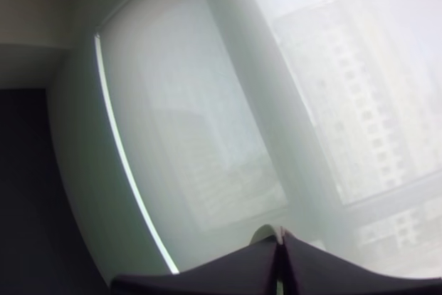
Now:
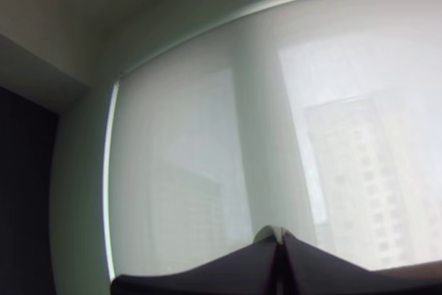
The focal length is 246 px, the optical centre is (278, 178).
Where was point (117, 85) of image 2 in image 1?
[97, 37]
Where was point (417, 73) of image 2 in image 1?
out of view
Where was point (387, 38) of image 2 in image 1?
out of view
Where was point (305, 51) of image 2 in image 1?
out of view
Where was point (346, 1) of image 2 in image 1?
out of view
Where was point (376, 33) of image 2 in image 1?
out of view
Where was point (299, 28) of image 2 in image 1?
out of view
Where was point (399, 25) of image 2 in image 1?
out of view
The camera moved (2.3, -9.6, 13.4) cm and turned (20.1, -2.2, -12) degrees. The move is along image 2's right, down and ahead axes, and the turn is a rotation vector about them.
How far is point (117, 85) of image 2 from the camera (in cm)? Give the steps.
Match in image 1: (97, 37)
Lens distortion: too large to triangulate
Depth by eye ≈ 76.0 cm
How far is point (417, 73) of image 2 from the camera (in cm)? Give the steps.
Match in image 1: out of view, so can't triangulate
Depth by eye ≈ 50.4 cm
